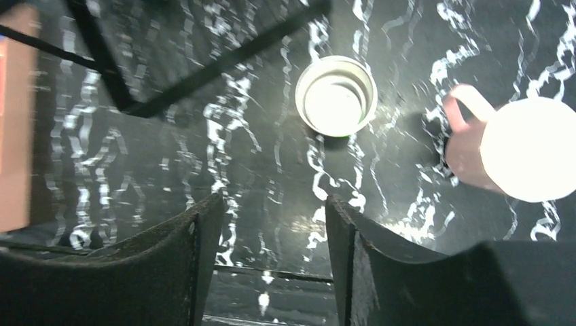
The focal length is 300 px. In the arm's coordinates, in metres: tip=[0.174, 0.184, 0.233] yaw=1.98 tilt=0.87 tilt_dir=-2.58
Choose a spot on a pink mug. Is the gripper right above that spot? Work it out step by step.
Pink mug: at (516, 149)
Spot straight below the gripper: (310, 176)
Offset right in the picture ~ 0.178 m
Offset up in the picture ~ 0.029 m
Picture right, in the arm's axes = (cos(yaw), sin(yaw)) = (cos(1.98), sin(1.98)) = (-0.398, 0.917)
Picture up, in the arm's axes = (-sin(yaw), cos(yaw)) = (-0.917, -0.398)
Move = offset right * picture right + offset up * picture up = 0.178 * (-0.398, 0.917) + 0.029 * (-0.917, -0.398) = (-0.097, 0.152) m
Goal = tip + move = (0.174, 0.184) + (-0.097, 0.152) = (0.077, 0.336) m
Distance to move = sqrt((-0.097)**2 + 0.152**2) = 0.180 m
Lined up (within 0.02 m)? 0.180 >= 0.02, so no
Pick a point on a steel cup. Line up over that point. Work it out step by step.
Steel cup: at (336, 95)
Spot straight below the gripper: (310, 176)
Offset right in the picture ~ 0.034 m
Offset up in the picture ~ 0.100 m
Picture right, in the arm's axes = (cos(yaw), sin(yaw)) = (cos(1.98), sin(1.98)) = (-0.398, 0.917)
Picture up, in the arm's axes = (-sin(yaw), cos(yaw)) = (-0.917, -0.398)
Move = offset right * picture right + offset up * picture up = 0.034 * (-0.398, 0.917) + 0.100 * (-0.917, -0.398) = (-0.105, -0.009) m
Goal = tip + move = (0.174, 0.184) + (-0.105, -0.009) = (0.069, 0.175) m
Distance to move = sqrt((-0.105)**2 + (-0.009)**2) = 0.105 m
Lined up already (within 0.02 m)? 0.105 >= 0.02, so no
